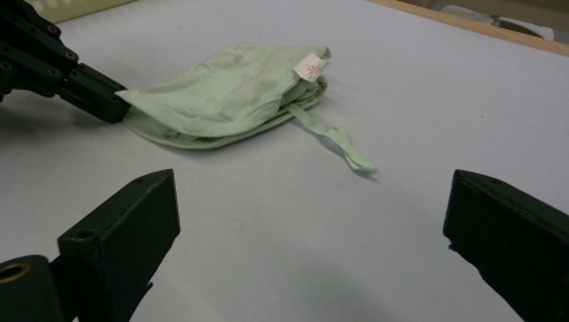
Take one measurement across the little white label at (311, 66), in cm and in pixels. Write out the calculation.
Physical size ≈ 1.8 cm
Edge pixels: (303, 58), (320, 74)
Size in pixels = √((320 - 303)² + (74 - 58)²) = 23 px
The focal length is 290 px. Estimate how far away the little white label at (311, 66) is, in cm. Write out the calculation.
Depth = focal length · physical size / size in pixels = 290 · 1.8 / 23 = 22.7 cm
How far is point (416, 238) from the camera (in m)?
0.156
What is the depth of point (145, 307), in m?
0.131
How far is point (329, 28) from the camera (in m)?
0.335
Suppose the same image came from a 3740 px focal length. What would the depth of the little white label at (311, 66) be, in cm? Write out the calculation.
Depth = focal length · physical size / size in pixels = 3740 · 1.8 / 23 = 292.7 cm
